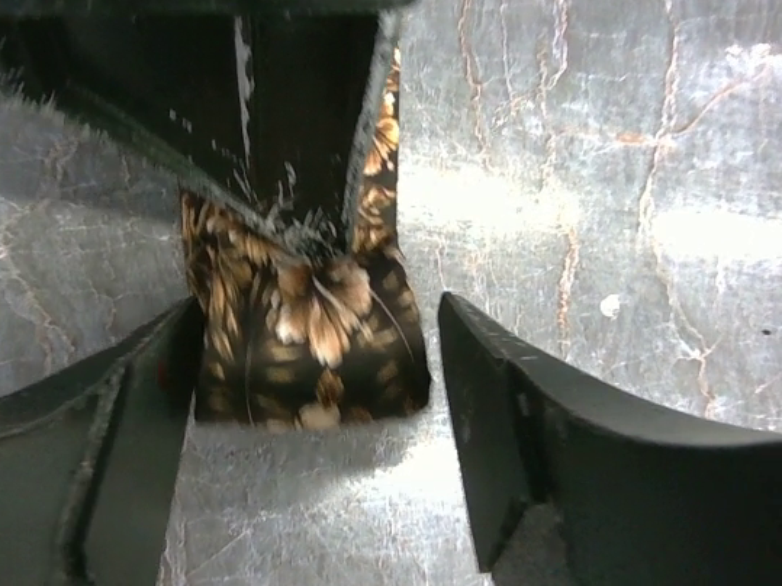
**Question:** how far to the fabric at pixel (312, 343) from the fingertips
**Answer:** 18 mm, roughly.

